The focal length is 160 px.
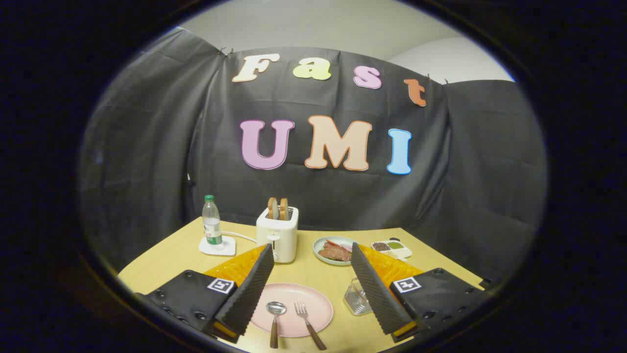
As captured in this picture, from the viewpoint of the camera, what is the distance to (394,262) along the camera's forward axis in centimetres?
9.6

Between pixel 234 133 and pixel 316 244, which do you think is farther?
pixel 234 133

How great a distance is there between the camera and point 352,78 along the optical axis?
2.480 ft

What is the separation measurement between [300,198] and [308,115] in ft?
1.666

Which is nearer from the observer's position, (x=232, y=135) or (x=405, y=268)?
(x=405, y=268)

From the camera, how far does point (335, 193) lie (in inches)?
33.39

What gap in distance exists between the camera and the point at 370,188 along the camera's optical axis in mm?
853

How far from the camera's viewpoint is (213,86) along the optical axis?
686 mm

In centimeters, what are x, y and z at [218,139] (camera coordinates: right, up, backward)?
(-55.5, 28.5, -76.0)

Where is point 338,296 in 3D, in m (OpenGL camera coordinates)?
(0.059, -0.343, -0.318)

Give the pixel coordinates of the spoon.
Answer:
[275,318]

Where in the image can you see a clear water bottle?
(211, 223)

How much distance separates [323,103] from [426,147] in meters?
0.713

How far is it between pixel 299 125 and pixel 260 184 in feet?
1.335

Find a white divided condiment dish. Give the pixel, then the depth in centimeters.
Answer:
(392, 247), 56.5 centimeters

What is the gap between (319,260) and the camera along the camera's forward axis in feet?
1.623

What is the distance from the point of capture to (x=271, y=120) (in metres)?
0.770

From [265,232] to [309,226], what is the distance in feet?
1.503

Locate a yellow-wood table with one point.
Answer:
(171, 260)

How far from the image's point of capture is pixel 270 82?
73.3cm

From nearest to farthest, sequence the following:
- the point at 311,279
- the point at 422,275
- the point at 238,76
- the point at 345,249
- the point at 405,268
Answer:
the point at 422,275
the point at 405,268
the point at 311,279
the point at 345,249
the point at 238,76
